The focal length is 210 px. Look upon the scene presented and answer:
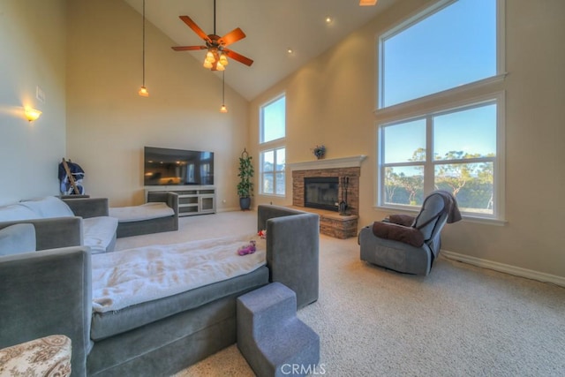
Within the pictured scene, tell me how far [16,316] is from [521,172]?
4375mm

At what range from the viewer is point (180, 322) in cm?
127

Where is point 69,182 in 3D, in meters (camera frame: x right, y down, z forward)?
(-4.48, -0.13, 4.39)

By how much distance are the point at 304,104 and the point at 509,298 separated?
501 cm

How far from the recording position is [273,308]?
1.32 meters

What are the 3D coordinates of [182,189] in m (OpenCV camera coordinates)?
(-2.96, 0.03, 6.17)

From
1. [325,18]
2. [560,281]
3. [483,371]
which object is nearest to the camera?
[483,371]

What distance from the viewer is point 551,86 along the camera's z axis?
2309 millimetres

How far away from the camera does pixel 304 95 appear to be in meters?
5.45

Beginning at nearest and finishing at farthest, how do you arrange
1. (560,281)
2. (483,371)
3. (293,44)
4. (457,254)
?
(483,371) < (560,281) < (457,254) < (293,44)

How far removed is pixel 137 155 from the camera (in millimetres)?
5676

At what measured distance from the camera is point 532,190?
7.97 feet

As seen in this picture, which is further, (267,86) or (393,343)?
(267,86)

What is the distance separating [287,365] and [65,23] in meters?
7.62

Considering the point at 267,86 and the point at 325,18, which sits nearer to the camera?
the point at 325,18

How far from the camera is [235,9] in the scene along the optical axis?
452cm

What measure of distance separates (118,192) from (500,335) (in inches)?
280

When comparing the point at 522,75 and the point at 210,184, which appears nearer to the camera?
the point at 522,75

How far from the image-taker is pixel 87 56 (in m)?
5.02

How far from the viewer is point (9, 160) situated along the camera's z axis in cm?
264

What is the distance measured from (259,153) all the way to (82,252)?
20.9ft

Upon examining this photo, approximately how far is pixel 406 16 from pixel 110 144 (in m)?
6.91

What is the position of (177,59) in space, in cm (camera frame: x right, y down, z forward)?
(-308, -377, 611)
